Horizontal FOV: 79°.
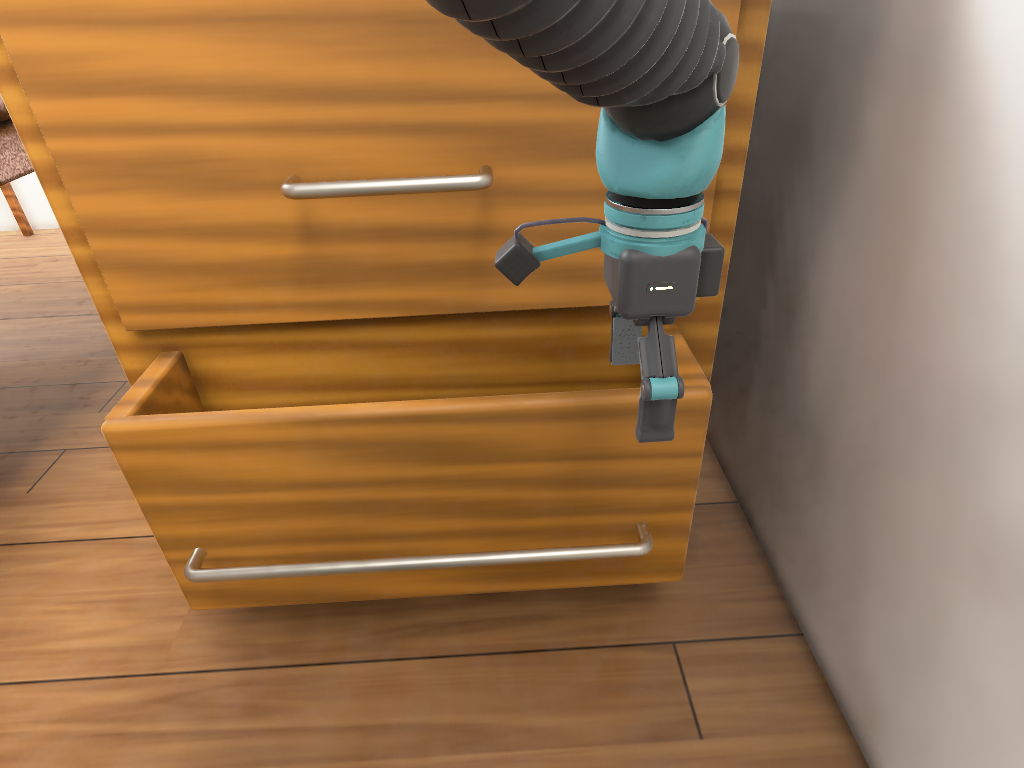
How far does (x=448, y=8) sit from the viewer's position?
0.723 feet

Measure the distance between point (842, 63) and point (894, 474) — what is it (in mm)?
485

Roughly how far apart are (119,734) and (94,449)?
73.6cm

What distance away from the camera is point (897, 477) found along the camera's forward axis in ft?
2.222

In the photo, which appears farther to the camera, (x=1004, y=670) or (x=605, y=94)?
(x=1004, y=670)

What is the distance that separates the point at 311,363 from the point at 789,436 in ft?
2.294

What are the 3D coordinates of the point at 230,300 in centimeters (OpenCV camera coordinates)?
(-34.3, -10.2, 75.6)

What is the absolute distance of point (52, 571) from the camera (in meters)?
1.077

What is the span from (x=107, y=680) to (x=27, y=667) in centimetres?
13.6

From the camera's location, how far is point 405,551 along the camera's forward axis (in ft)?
2.622

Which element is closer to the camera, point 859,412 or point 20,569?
point 859,412

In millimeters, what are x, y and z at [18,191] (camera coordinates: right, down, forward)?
(-2080, -811, 2614)

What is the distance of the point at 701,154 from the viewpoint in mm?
359

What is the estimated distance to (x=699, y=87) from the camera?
1.101ft

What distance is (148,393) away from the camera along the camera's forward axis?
73.0 centimetres

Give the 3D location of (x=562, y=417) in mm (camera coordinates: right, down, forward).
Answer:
(56, 37, 693)

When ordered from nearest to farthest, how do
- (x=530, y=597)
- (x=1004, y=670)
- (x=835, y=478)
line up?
1. (x=1004, y=670)
2. (x=835, y=478)
3. (x=530, y=597)

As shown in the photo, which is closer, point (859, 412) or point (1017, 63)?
point (1017, 63)

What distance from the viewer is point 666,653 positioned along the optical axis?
90.2 centimetres

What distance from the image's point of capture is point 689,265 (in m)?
0.393

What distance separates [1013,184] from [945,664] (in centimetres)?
45.6

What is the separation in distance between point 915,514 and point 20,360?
6.850 ft

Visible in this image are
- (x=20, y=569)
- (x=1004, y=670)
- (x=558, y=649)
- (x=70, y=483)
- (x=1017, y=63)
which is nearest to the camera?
(x=1017, y=63)
